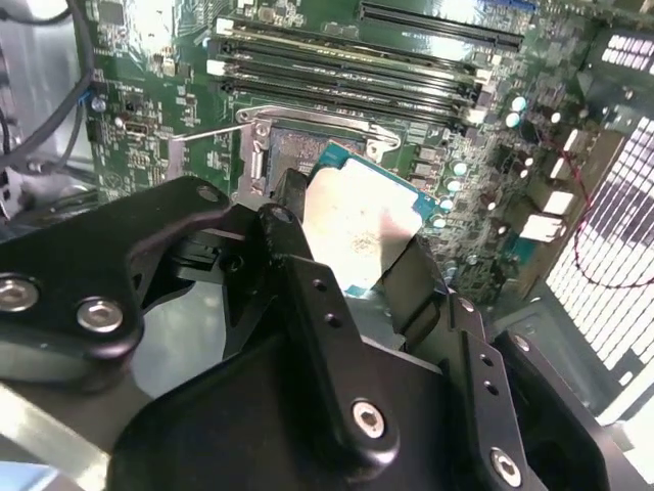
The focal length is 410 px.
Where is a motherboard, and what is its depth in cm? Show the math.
Position in the image: (455, 94)
Endpoints: (93, 151), (589, 151)
Apparent span = 589 - 93 = 496 px
True span ≈ 31.2 cm
Distance from the camera = focal length × true span / apparent span = 410 × 31.2 / 496 = 25.8 cm
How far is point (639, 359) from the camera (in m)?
0.191
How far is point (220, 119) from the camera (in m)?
0.250
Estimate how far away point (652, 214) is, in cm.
19.5
